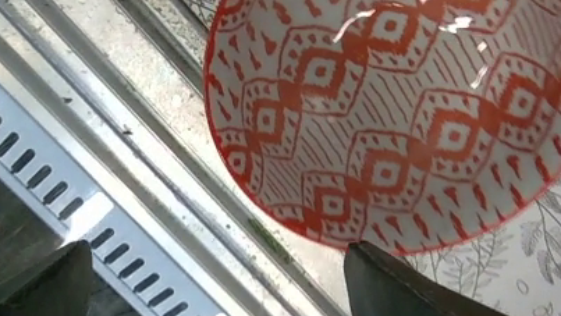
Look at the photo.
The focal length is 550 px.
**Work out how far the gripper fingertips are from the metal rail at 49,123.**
14.1 cm.

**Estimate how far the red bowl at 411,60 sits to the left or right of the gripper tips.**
7.3 cm to the right.

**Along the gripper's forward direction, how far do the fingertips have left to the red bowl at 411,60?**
8.7 cm.

